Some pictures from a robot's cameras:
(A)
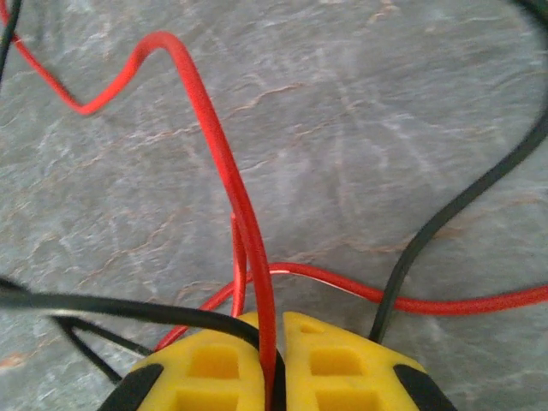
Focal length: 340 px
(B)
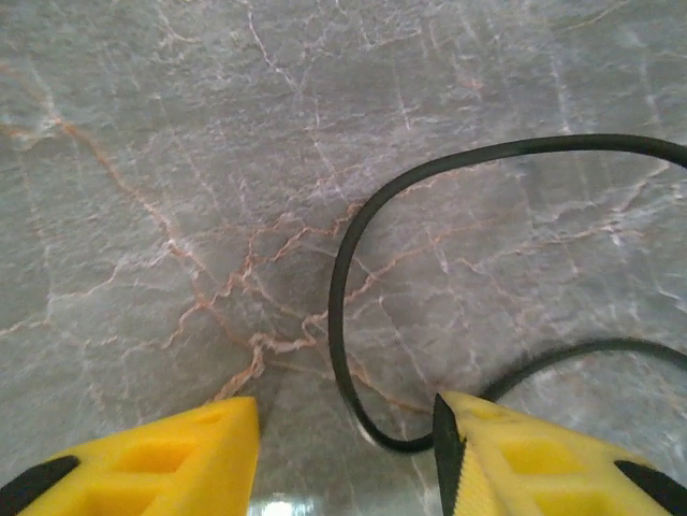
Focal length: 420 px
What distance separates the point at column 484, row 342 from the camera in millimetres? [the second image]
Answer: The z-distance from the camera to the point at column 484, row 342 is 99 millimetres.
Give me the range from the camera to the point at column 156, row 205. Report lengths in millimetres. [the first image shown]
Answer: The point at column 156, row 205 appears at a camera distance of 119 millimetres.
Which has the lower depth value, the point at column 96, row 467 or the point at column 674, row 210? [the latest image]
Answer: Weighing the point at column 96, row 467 against the point at column 674, row 210 for camera distance, the nearer is the point at column 96, row 467.
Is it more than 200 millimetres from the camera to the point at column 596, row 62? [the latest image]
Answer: No.
